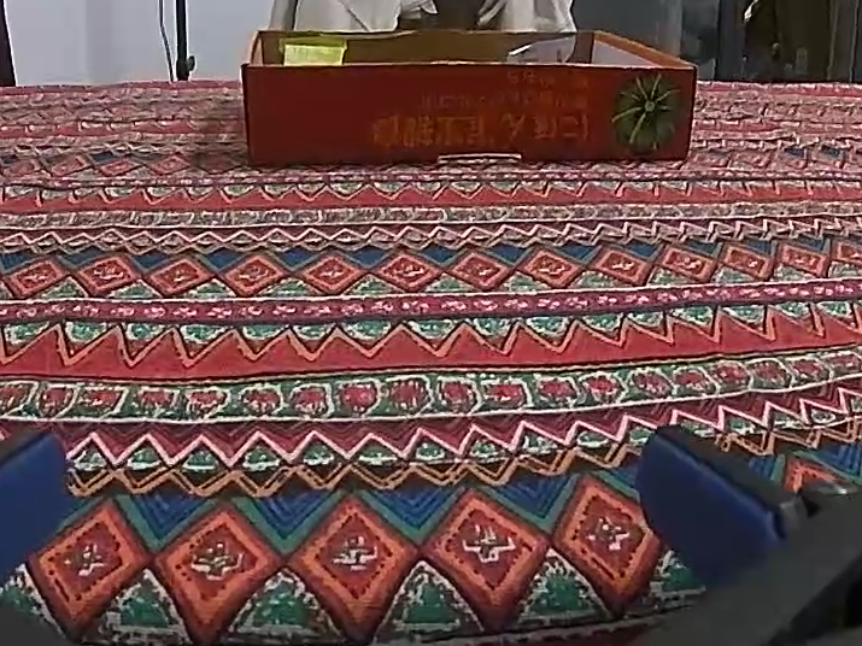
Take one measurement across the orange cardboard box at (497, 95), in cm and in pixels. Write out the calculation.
Real size: about 32.1 cm
Edge pixels: (244, 99), (695, 92)
Size in the image = sqrt((695 - 244)^2 + (99 - 92)^2) = 451 px
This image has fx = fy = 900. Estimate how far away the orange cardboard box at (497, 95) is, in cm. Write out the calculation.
Distance from the camera = focal length * real size / size in the image = 900 * 32.1 / 451 = 64.1 cm
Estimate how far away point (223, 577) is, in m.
0.221
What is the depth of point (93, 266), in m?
0.425
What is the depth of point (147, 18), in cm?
214.3
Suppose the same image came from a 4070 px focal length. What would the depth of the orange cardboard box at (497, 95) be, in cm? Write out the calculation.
Distance from the camera = focal length * real size / size in the image = 4070 * 32.1 / 451 = 289.7 cm
